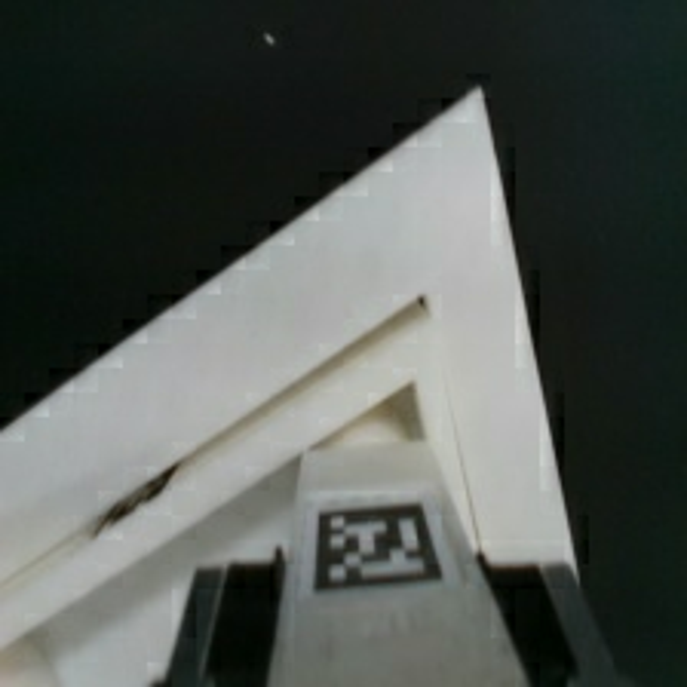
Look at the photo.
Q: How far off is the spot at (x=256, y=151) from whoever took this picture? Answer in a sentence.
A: Measured from the camera, the spot at (x=256, y=151) is 0.137 m away.
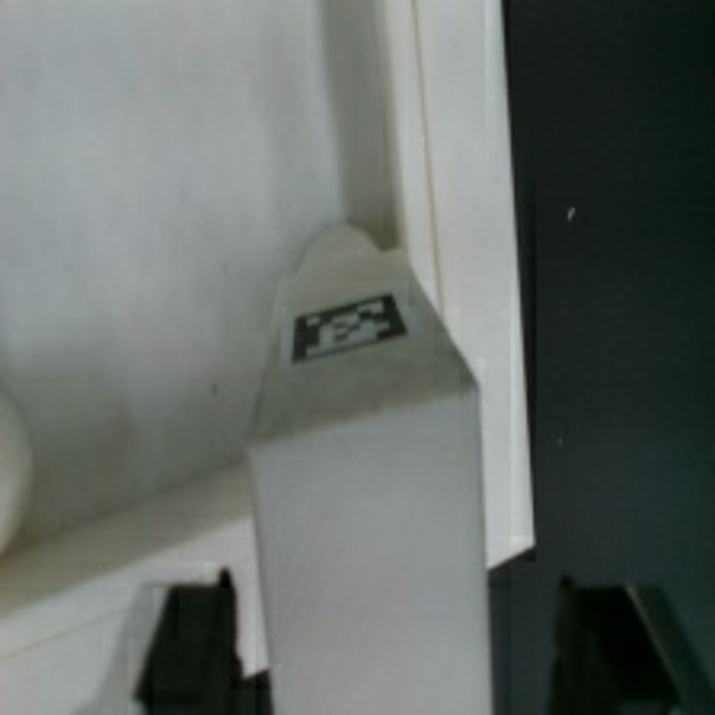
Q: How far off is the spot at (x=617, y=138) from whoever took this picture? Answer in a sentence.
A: Measured from the camera, the spot at (x=617, y=138) is 0.160 m away.
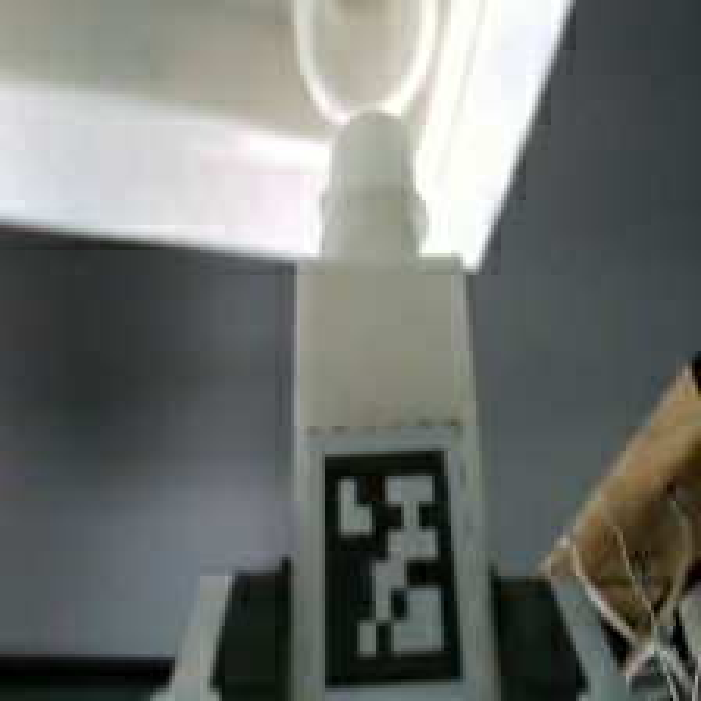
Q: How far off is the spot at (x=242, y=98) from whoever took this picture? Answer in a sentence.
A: Measured from the camera, the spot at (x=242, y=98) is 0.130 m away.
